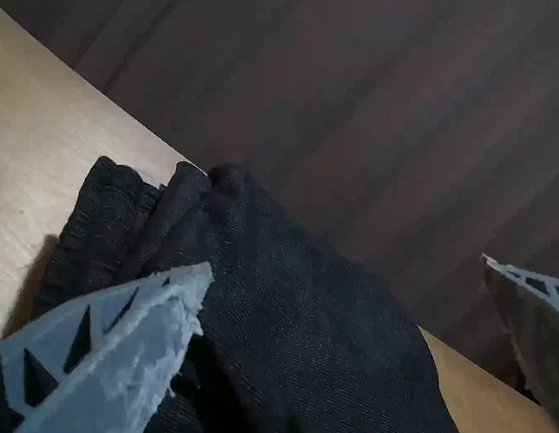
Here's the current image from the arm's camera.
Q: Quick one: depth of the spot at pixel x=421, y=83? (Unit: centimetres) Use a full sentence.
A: The camera is separated from the spot at pixel x=421, y=83 by 91.0 cm.
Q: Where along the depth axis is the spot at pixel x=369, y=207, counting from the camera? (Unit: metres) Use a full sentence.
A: The estimated depth of the spot at pixel x=369, y=207 from the camera is 1.078 m.
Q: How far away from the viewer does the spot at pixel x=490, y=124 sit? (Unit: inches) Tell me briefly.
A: The depth of the spot at pixel x=490, y=124 is 37.5 in.
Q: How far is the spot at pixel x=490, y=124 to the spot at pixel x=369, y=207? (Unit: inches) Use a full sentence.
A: The real-world distance between the spot at pixel x=490, y=124 and the spot at pixel x=369, y=207 is approximately 15.3 in.
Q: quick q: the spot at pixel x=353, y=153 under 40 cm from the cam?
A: no
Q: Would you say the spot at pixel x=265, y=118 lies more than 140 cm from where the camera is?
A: no
